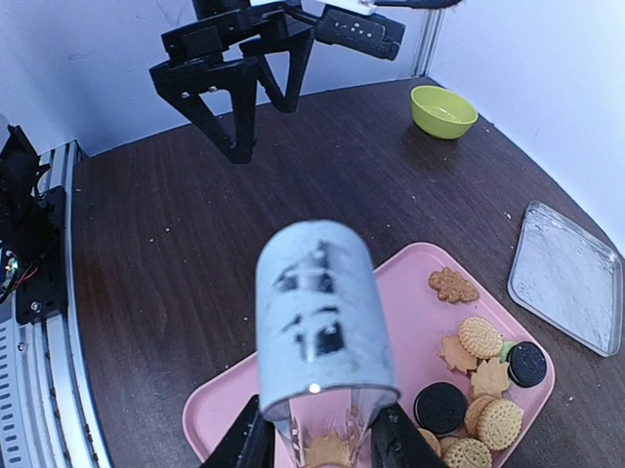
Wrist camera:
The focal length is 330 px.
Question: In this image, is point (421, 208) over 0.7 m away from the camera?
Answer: No.

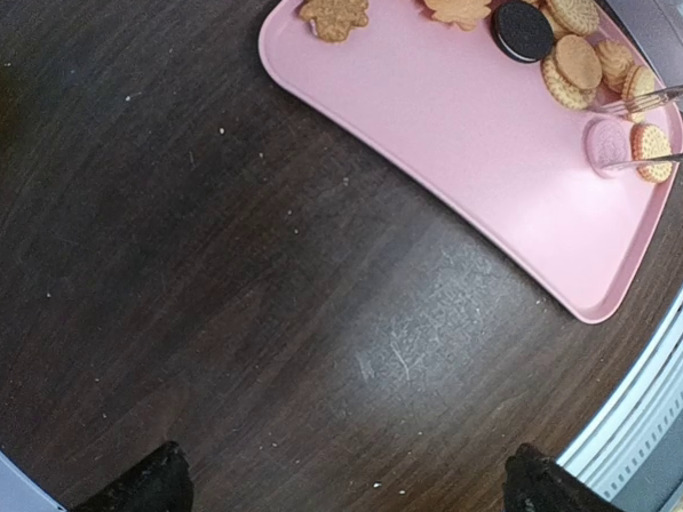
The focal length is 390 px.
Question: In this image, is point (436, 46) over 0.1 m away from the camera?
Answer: Yes.

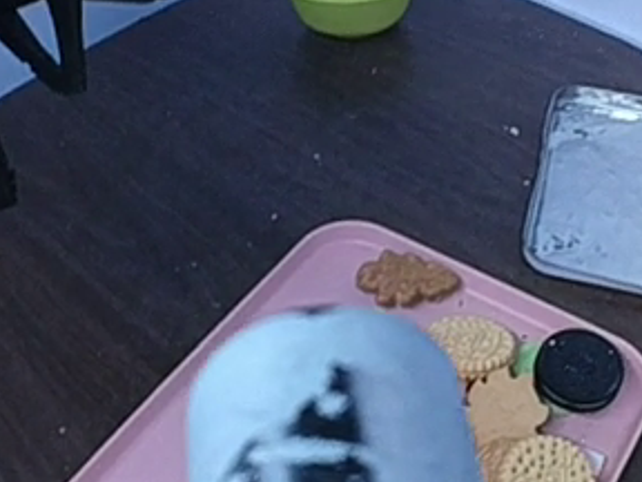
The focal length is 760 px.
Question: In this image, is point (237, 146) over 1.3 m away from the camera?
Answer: No.

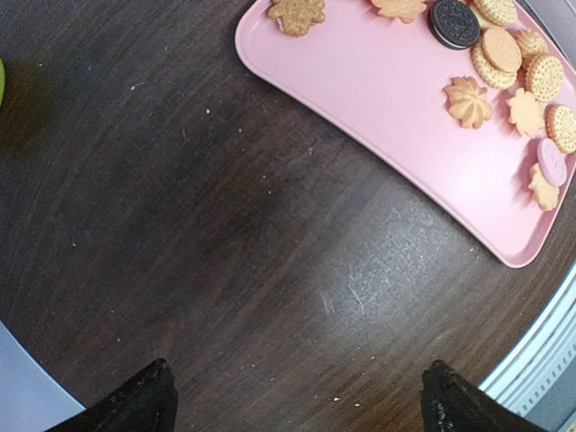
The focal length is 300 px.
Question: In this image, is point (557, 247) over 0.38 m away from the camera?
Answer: No.

